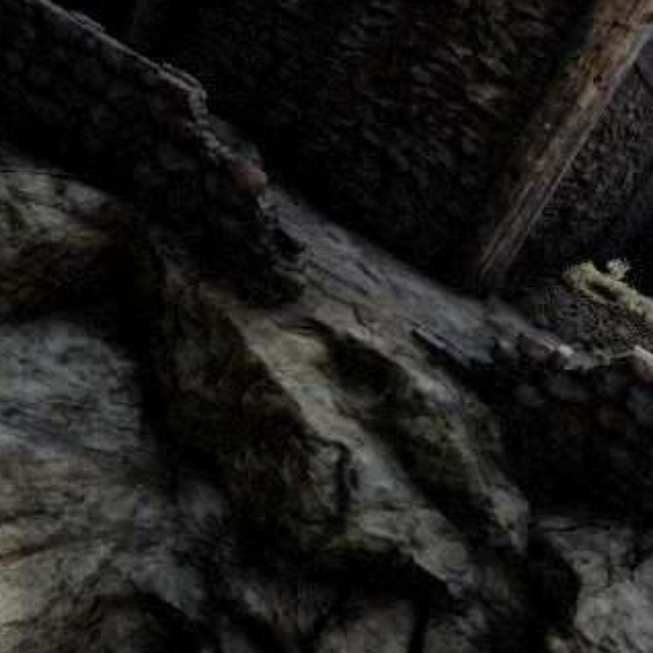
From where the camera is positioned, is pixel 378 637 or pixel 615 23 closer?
pixel 378 637

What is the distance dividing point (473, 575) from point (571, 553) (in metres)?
0.58

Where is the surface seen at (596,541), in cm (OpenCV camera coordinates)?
(160, 129, 385)

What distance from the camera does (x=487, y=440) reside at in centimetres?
423

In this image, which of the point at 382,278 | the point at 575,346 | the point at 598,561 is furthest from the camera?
the point at 575,346

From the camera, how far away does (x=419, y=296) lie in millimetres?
5511

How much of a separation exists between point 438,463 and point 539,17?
4204 millimetres

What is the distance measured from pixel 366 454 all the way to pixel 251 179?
1.75 metres

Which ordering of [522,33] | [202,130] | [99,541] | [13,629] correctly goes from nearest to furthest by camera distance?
1. [13,629]
2. [99,541]
3. [202,130]
4. [522,33]

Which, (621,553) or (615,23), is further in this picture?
(615,23)

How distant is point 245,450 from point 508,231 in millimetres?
3470

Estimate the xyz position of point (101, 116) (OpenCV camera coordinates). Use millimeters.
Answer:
(-1417, -1294, 4243)

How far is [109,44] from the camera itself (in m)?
4.13

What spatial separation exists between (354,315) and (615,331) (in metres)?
4.56

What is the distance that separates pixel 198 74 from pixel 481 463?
5.96 m

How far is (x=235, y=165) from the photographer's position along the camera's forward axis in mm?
3992

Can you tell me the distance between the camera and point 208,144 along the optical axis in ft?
13.3

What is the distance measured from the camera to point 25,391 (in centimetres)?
345

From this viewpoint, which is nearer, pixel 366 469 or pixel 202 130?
pixel 366 469

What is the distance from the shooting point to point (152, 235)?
165 inches

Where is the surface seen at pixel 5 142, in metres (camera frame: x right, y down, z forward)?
(-2.10, -1.17, 4.36)

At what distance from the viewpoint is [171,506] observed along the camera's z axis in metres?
3.84

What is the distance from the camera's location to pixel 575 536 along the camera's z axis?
3886 mm
